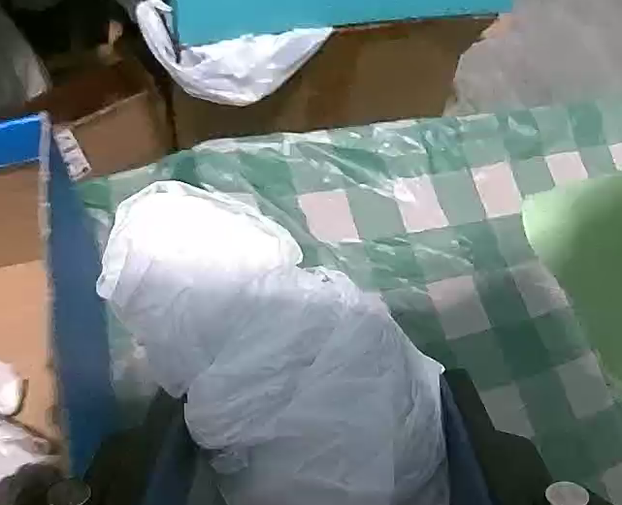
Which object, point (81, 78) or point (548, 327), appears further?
point (81, 78)

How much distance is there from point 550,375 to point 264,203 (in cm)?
19.5

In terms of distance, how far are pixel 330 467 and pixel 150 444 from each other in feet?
0.096

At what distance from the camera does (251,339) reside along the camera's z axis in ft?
0.307

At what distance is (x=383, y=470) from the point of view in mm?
93

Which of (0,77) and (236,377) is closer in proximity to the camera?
(236,377)

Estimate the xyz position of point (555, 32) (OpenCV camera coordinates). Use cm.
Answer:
(49.6, -44.2, 107.2)

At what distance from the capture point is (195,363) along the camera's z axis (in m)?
0.094

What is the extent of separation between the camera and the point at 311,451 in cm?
9.2

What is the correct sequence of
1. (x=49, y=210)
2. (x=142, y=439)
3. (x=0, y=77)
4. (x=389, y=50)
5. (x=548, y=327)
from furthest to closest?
(x=0, y=77) > (x=389, y=50) > (x=548, y=327) > (x=49, y=210) > (x=142, y=439)

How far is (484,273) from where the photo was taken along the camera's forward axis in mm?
348

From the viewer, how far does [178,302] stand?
93mm

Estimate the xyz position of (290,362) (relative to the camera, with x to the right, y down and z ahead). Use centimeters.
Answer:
(-0.3, 1.8, 9.4)

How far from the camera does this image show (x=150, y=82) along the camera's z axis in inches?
27.33

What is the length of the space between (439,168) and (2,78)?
0.630m

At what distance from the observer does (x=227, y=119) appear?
0.624 metres

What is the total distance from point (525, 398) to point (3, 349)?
291 millimetres

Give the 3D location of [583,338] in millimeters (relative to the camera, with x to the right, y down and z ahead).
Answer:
(166, 54, 333)

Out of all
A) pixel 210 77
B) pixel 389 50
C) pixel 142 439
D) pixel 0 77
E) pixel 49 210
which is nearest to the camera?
pixel 142 439

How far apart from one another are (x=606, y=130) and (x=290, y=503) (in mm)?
402

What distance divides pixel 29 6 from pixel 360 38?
0.329 metres

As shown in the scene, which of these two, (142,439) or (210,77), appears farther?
(210,77)

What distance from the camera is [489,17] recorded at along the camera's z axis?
0.573 meters
